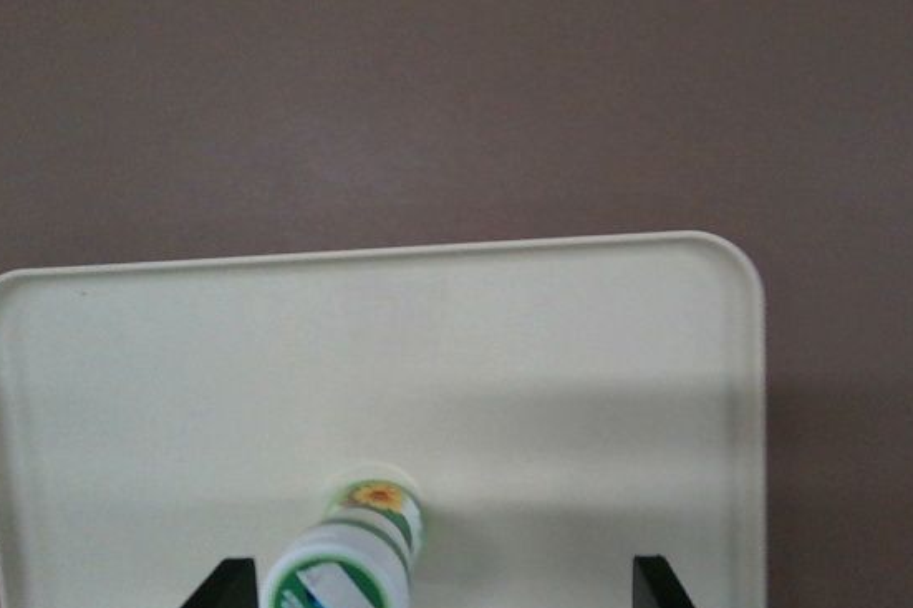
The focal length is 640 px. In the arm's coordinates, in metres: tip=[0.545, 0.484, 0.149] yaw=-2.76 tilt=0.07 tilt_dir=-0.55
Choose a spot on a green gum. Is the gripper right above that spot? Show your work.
Green gum: pixel (345, 598)
Spot straight below the gripper: (484, 428)
Offset right in the image ≈ -0.048 m
Offset up in the image ≈ -0.047 m
Image right, in the arm's axes = (cos(yaw), sin(yaw)) = (cos(-2.76), sin(-2.76)) = (-0.928, -0.372)
Image up, in the arm's axes = (-sin(yaw), cos(yaw)) = (0.372, -0.928)
Move = offset right · image right + offset up · image up = -0.048 · (-0.928, -0.372) + (-0.047) · (0.372, -0.928) = (0.027, 0.061) m
Target = tip + move = (0.545, 0.484) + (0.027, 0.061) = (0.572, 0.545) m
Distance to move = √(0.027² + 0.061²) = 0.067 m
Lined up (within 0.02 m)? 0.067 ≥ 0.02, so no
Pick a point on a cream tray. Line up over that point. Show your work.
Cream tray: pixel (580, 375)
Spot straight below the gripper: (484, 428)
Offset right in the image ≈ 0.047 m
Offset up in the image ≈ 0.025 m
Image right, in the arm's axes = (cos(yaw), sin(yaw)) = (cos(-2.76), sin(-2.76)) = (-0.928, -0.372)
Image up, in the arm's axes = (-sin(yaw), cos(yaw)) = (0.372, -0.928)
Move = offset right · image right + offset up · image up = 0.047 · (-0.928, -0.372) + 0.025 · (0.372, -0.928) = (-0.034, -0.041) m
Target = tip + move = (0.545, 0.484) + (-0.034, -0.041) = (0.511, 0.443) m
Distance to move = √((-0.034)² + (-0.041)²) = 0.053 m
Lined up to begin with (within 0.02 m)? 0.053 ≥ 0.02, so no
